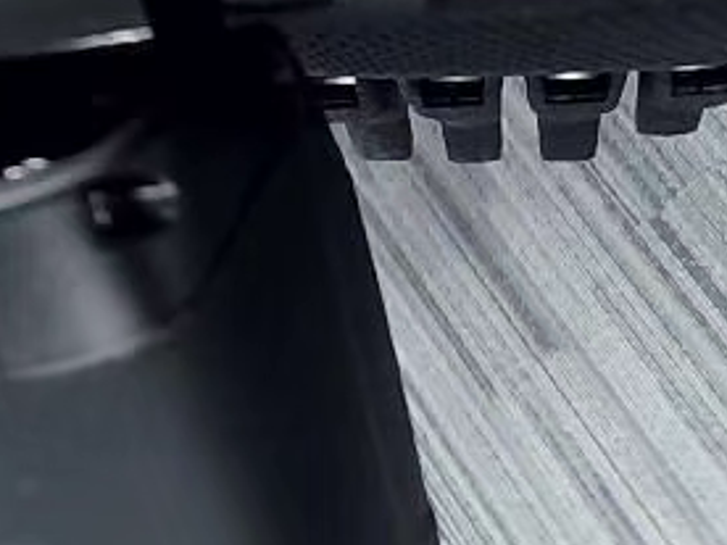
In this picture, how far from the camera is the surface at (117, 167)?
About 1.9 inches.

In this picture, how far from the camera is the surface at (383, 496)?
About 2.6 inches.

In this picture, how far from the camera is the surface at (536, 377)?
About 26.4 inches.

